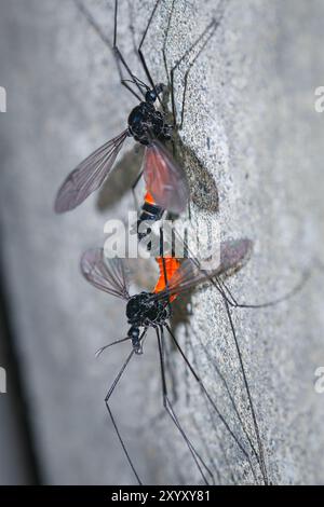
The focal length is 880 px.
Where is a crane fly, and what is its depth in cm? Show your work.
Pixel: (159, 319)
Opposite edges: (157, 259), (206, 483)
Size in the image = sqrt((206 - 157)^2 + (483 - 259)^2) = 229 px
True size: about 2.1 cm
Depth = focal length * true size / size in the image = 880 * 2.1 / 229 = 8.1 cm
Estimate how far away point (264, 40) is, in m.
0.090
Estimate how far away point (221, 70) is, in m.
0.082
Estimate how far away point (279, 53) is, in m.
0.092
